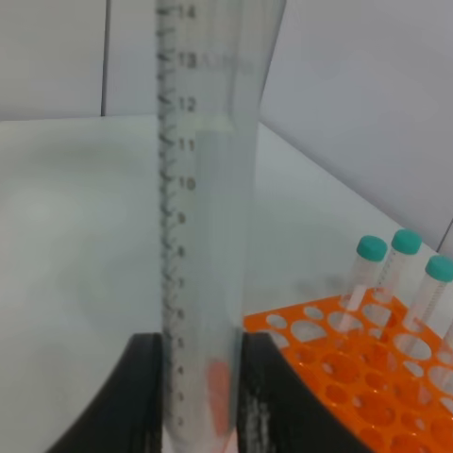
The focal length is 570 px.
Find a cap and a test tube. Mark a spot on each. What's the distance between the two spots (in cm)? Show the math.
Cap: pixel (372, 247), depth ≈ 44.2 cm
Test tube: pixel (441, 269), depth ≈ 43.6 cm
Offset in the image plane ≈ 5.2 cm
Depth offset = 44.2 − 43.6 = 0.6 cm
Total distance = √(offset in the image plane² + depth offset²) = √(5.2² + 0.6²) = 5.2 cm
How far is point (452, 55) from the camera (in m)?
0.667
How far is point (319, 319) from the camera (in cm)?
45.9
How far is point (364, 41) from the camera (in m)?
0.767
